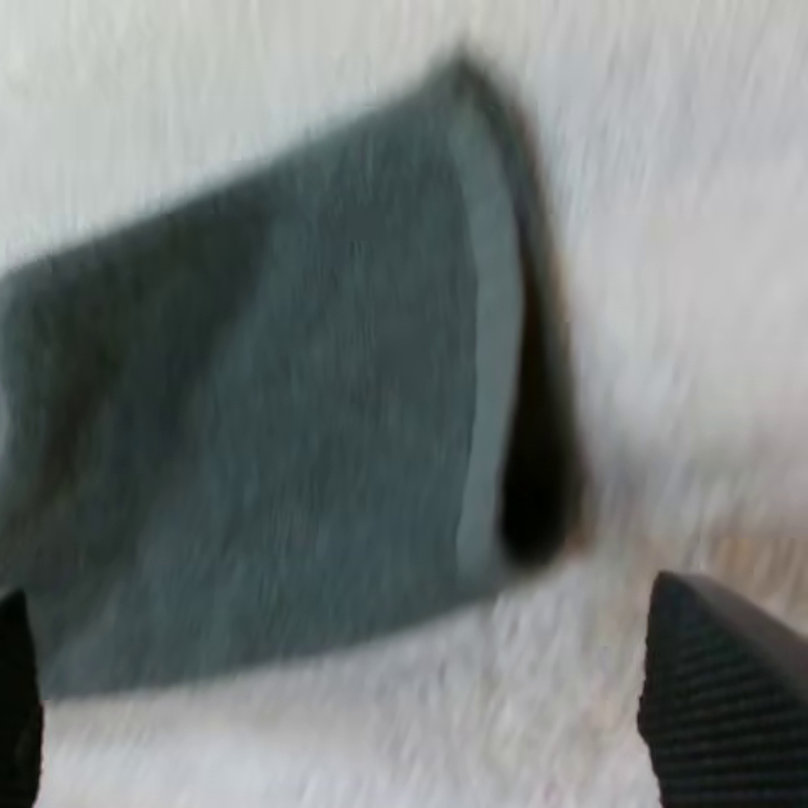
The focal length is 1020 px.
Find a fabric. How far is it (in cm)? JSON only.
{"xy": [221, 429], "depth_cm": 32.3}
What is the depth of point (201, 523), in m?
0.324
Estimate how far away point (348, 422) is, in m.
0.298
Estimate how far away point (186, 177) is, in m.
0.366
